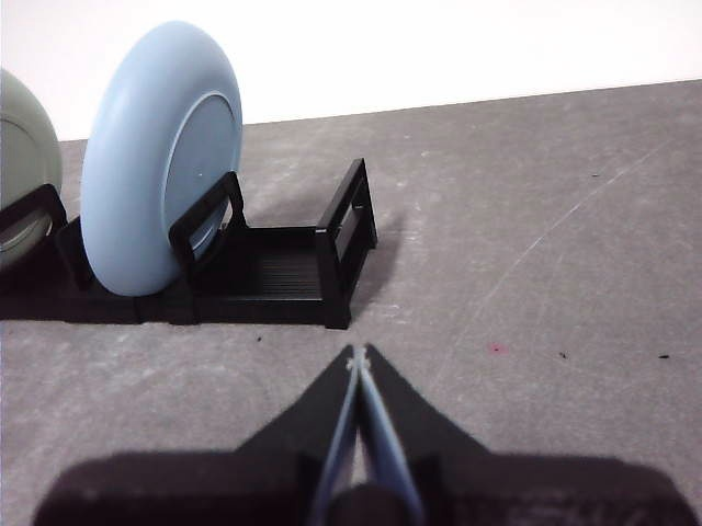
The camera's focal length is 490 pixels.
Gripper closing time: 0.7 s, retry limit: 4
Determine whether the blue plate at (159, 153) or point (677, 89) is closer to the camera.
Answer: The blue plate at (159, 153)
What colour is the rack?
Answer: Black
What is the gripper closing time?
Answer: 0.7 s
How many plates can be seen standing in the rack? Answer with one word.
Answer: Two
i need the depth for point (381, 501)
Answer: About 96 mm
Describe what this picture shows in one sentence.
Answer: A gripper points across a grey surface, with round dishes standing upright in a rack on the left.
